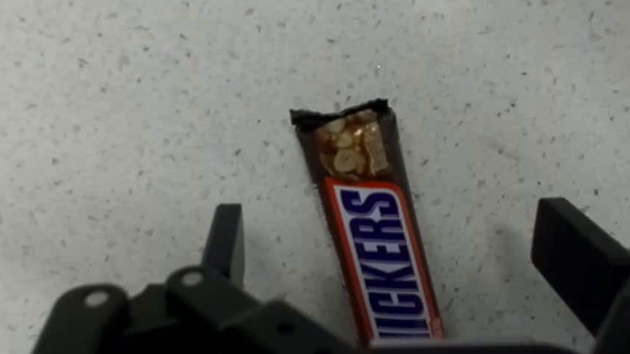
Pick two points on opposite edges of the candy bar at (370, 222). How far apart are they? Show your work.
Real size: about 2.9 cm
Endpoints: (330, 232), (413, 213)
Apparent size = sqrt((413 - 330)^2 + (232 - 213)^2) = 85 px
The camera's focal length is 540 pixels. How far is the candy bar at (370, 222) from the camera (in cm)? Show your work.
Depth = focal length * real size / apparent size = 540 * 2.9 / 85 = 18.4 cm
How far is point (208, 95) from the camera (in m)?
0.197
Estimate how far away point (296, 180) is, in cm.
20.1
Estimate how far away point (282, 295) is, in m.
0.208
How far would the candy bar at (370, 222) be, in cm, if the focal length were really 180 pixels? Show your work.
Depth = focal length * real size / apparent size = 180 * 2.9 / 85 = 6.1 cm
